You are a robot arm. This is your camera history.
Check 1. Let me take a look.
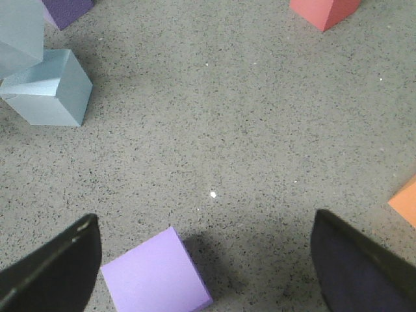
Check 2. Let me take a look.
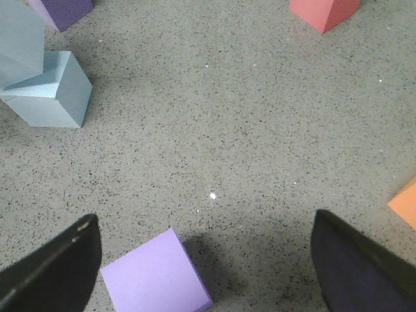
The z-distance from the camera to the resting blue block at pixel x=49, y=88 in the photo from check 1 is 12.5 inches.
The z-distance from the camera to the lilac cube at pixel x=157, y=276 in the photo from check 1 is 9.2 inches.
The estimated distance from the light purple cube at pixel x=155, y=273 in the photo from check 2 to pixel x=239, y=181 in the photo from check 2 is 5.1 inches.
